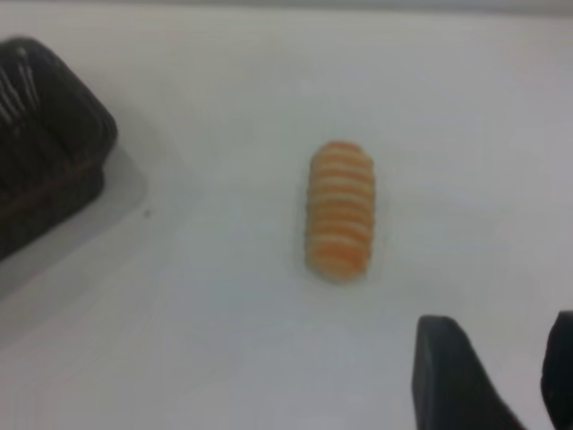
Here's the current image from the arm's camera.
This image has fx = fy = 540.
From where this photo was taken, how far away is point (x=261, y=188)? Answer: It's about 0.550 m away.
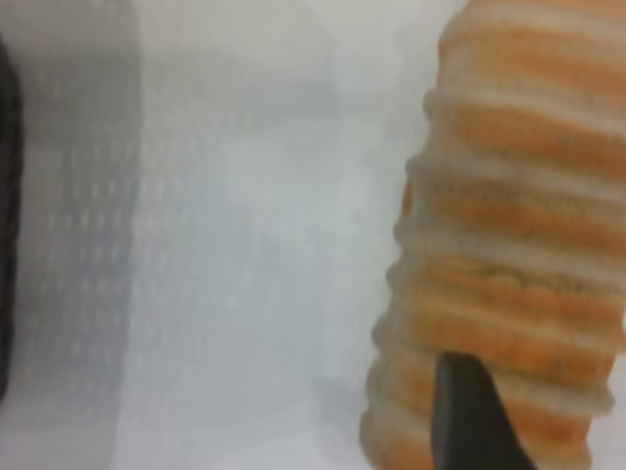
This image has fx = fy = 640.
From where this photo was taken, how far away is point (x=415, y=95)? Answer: It's about 0.202 m away.
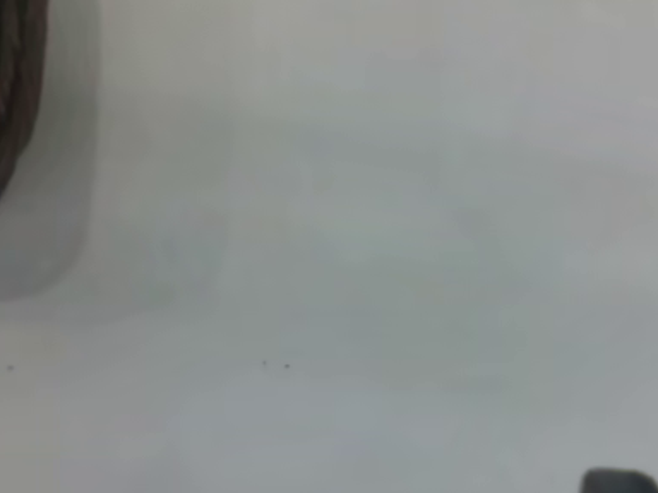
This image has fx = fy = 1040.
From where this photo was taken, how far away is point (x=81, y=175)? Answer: It's about 0.482 m away.
